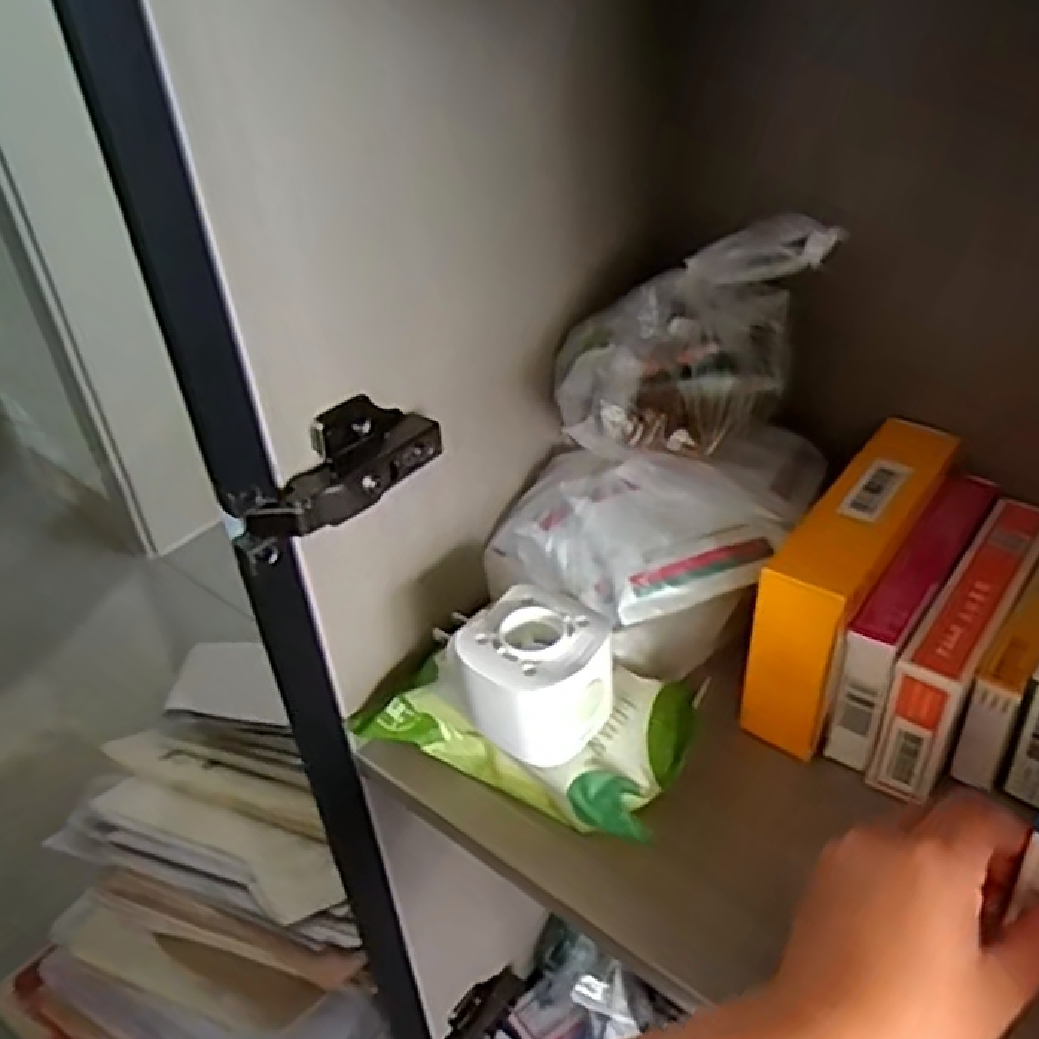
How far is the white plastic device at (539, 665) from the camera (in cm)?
41.2
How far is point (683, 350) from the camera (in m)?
0.401
